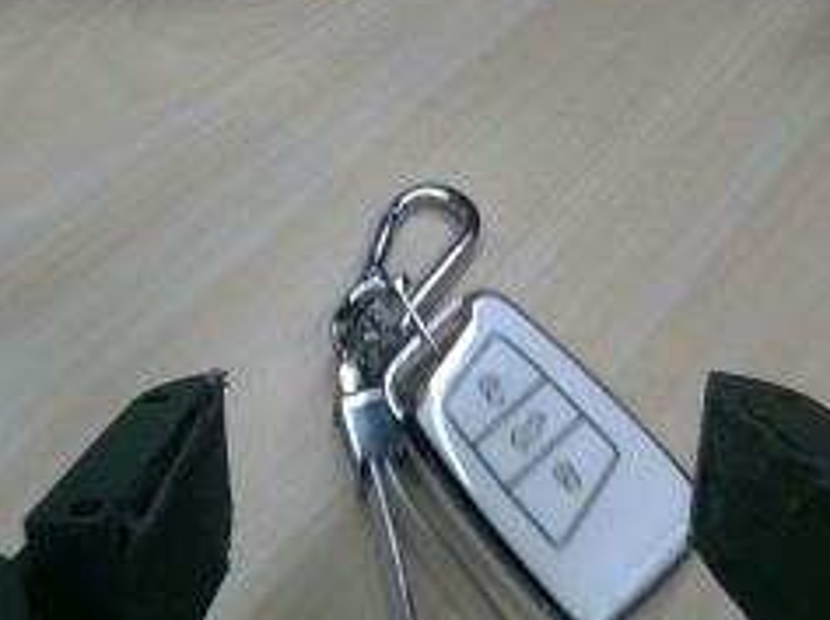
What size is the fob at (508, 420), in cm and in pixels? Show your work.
Physical size: about 6.4 cm
Endpoints: (425, 330), (655, 581)
Size in pixels = sqrt((655 - 425)^2 + (581 - 330)^2) = 340 px
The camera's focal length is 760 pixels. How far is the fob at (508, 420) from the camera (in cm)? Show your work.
Distance from the camera = focal length * physical size / size in pixels = 760 * 6.4 / 340 = 14.3 cm
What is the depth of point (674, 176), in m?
0.197
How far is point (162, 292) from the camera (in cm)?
16.8
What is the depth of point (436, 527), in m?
0.147
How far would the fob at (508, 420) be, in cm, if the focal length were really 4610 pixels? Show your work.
Distance from the camera = focal length * physical size / size in pixels = 4610 * 6.4 / 340 = 86.8 cm
